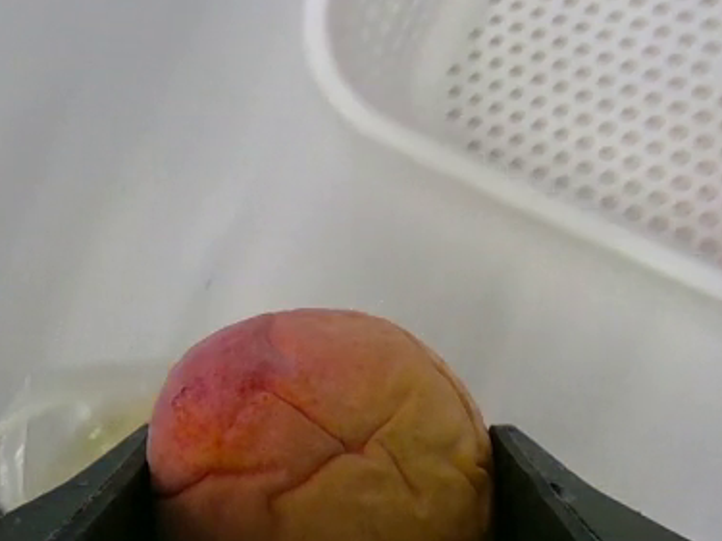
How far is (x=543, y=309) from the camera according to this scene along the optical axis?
347mm

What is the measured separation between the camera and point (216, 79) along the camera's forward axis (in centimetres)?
44.4

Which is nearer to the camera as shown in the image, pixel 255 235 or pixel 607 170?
pixel 607 170

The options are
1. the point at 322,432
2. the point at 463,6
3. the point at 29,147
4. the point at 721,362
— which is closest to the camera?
the point at 322,432

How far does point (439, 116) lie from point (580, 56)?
0.237ft

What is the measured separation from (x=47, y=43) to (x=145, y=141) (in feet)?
0.377

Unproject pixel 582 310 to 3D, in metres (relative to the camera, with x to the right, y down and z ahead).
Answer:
(0.100, 0.019, 0.342)

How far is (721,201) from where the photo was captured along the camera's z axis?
0.334m

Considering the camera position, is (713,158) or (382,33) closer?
(713,158)

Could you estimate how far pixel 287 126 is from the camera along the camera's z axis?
1.376 ft

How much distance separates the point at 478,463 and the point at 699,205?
26.0 centimetres

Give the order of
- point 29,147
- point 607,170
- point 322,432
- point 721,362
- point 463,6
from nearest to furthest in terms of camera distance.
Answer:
point 322,432, point 721,362, point 607,170, point 463,6, point 29,147

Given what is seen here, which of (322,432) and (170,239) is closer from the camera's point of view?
(322,432)

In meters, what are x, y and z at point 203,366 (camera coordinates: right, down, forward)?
(-0.025, 0.015, 0.117)

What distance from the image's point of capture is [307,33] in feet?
1.077

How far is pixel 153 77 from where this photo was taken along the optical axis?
0.459 meters

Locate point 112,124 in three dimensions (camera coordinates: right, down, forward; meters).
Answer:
(-0.149, -0.087, 0.460)

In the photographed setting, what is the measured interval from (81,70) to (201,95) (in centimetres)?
9.3

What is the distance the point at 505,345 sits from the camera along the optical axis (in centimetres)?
34.8

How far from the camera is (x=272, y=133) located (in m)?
0.421

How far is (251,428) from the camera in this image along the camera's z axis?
4.26 inches

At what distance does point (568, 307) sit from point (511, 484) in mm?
232

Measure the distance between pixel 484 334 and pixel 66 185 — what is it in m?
0.270
